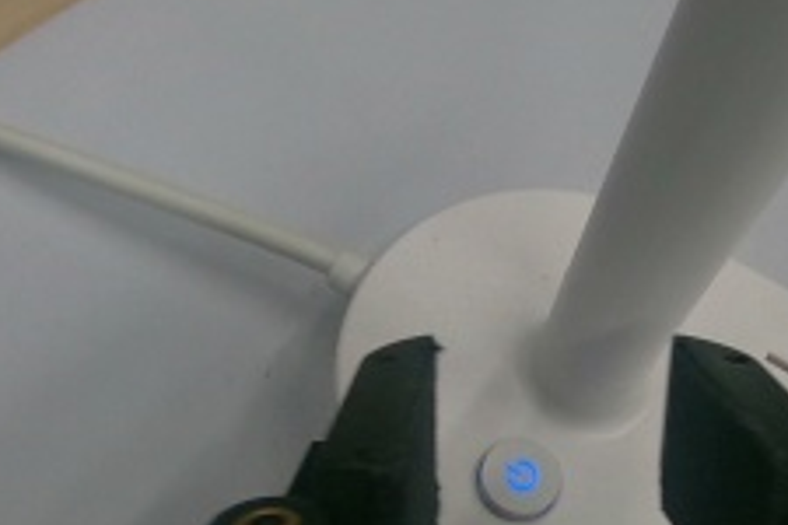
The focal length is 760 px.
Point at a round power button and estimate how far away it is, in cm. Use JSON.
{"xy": [516, 467], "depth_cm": 14.4}
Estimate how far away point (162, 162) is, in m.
0.207
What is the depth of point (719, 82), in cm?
8.3
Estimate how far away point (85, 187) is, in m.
0.199
